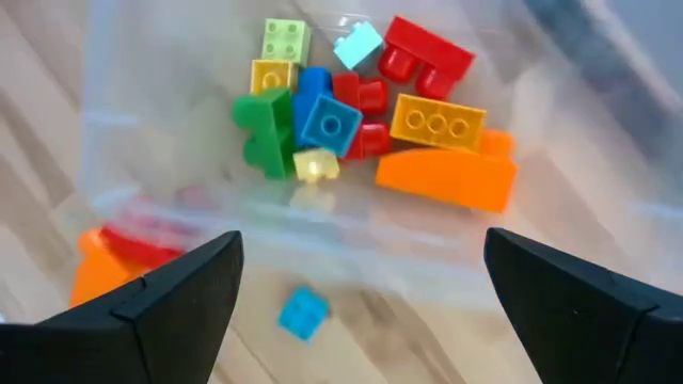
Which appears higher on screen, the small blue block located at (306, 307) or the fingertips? The fingertips.
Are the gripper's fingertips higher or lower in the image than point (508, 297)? Higher.
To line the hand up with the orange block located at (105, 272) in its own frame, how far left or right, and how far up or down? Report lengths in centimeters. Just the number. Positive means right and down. -21.3, 11.4
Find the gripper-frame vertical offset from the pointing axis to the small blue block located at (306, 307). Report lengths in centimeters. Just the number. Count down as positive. 13.4
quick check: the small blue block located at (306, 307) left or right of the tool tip left
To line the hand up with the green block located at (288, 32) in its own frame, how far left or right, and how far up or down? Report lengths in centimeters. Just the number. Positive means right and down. -5.0, -7.7
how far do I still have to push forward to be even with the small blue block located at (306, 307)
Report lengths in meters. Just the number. 0.139
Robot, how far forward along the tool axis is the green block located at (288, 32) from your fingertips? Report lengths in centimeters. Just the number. 19.8
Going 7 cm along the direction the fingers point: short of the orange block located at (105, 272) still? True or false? True.
